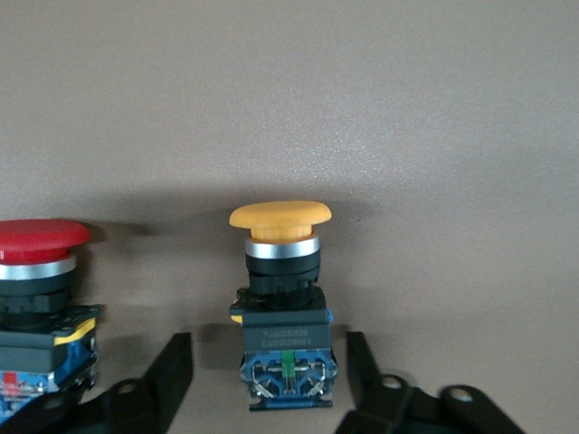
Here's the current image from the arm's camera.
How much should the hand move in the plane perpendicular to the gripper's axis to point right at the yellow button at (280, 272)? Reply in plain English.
Approximately 0.006 m to the right and 0.042 m up.
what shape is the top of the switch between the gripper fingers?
It's a round, flattened mushroom-style cap.
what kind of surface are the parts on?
They're on a plain, smooth greyish surface.
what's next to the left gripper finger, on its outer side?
A push-button switch with a red cap is next to it, partly cut off by the image edge.
